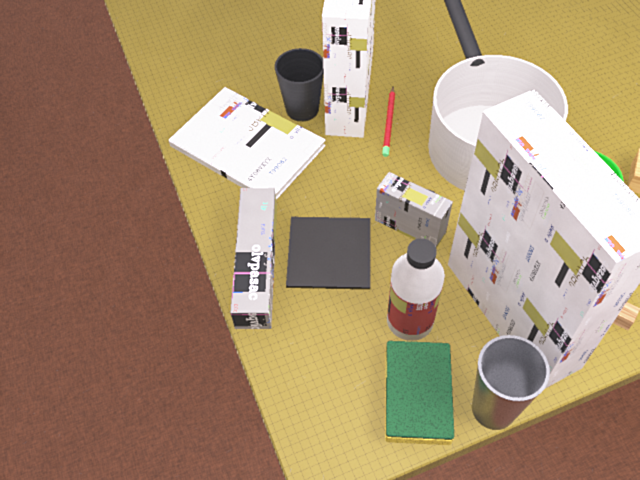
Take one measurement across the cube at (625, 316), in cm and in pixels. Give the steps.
Actual span ≈ 2.8 cm
Edge pixels: (621, 326), (632, 305)
Span in the image = √((632 − 621)² + (326 − 305)²) = 24 px
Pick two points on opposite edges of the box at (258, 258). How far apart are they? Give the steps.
Actual span ≈ 4.7 cm
Edge pixels: (235, 257), (274, 259)
Span in the image = √((274 − 235)² + (259 − 257)²) = 39 px
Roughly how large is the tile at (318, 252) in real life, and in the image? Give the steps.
Actual span ≈ 10.5 cm
Edge pixels: (288, 252), (370, 253)
Span in the image = √((370 − 288)² + (253 − 252)²) = 82 px
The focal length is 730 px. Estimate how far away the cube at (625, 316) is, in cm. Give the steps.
Distance = focal length × actual span / span in the image = 730 × 2.8 / 24 = 85.2 cm
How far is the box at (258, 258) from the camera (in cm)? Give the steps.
Distance = focal length × actual span / span in the image = 730 × 4.7 / 39 = 88.0 cm
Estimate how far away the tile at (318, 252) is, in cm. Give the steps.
Distance = focal length × actual span / span in the image = 730 × 10.5 / 82 = 93.5 cm
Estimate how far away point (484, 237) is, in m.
0.796
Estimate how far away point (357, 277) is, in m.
0.908
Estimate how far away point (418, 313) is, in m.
0.808
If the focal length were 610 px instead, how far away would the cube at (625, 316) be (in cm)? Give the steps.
Distance = focal length × actual span / span in the image = 610 × 2.8 / 24 = 71.2 cm
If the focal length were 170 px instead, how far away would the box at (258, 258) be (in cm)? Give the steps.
Distance = focal length × actual span / span in the image = 170 × 4.7 / 39 = 20.5 cm
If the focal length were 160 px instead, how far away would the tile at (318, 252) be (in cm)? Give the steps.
Distance = focal length × actual span / span in the image = 160 × 10.5 / 82 = 20.5 cm
